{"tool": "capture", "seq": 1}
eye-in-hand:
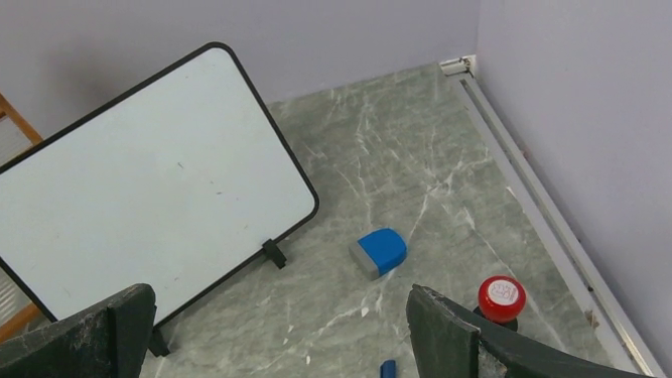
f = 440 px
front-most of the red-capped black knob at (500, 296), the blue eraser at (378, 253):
The red-capped black knob
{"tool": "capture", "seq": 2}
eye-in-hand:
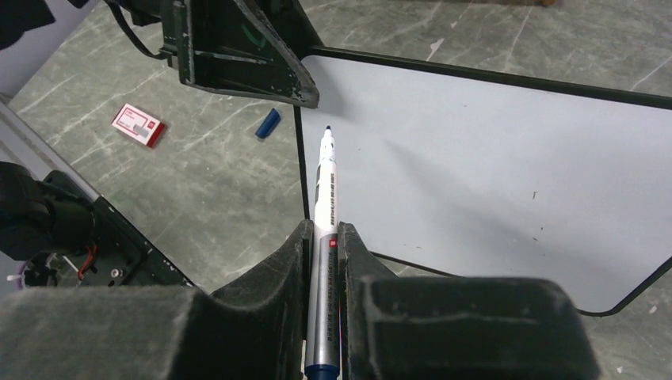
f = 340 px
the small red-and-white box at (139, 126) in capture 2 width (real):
3.8 cm
